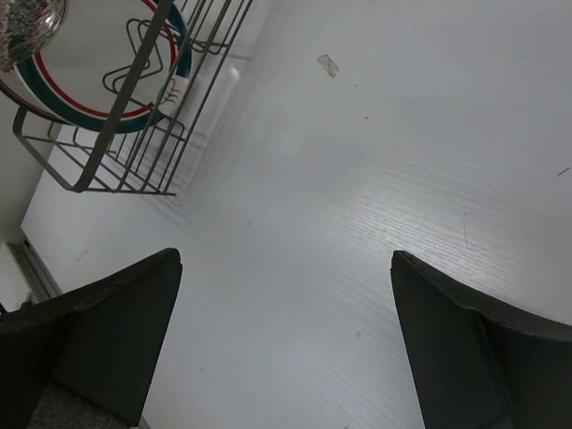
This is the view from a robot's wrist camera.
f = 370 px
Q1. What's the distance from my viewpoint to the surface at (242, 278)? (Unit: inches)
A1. 13.0 inches

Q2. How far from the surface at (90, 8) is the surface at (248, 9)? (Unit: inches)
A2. 6.6 inches

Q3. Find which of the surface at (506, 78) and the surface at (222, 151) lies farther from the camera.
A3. the surface at (222, 151)

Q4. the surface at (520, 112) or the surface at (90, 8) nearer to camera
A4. the surface at (520, 112)

